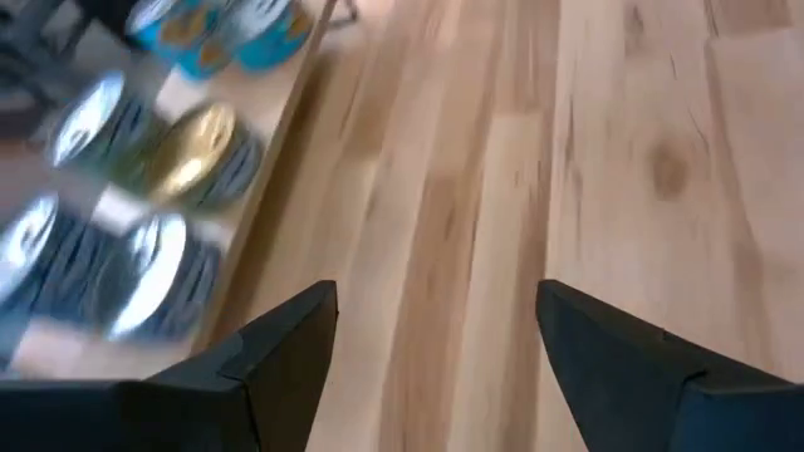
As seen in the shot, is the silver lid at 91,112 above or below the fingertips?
Above.

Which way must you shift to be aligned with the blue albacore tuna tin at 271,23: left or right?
Left.

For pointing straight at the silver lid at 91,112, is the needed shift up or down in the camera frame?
Up.

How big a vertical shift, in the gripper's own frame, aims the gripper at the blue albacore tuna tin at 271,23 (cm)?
Up: 10.2 cm.

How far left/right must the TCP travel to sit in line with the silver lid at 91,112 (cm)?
Left: 26.2 cm.

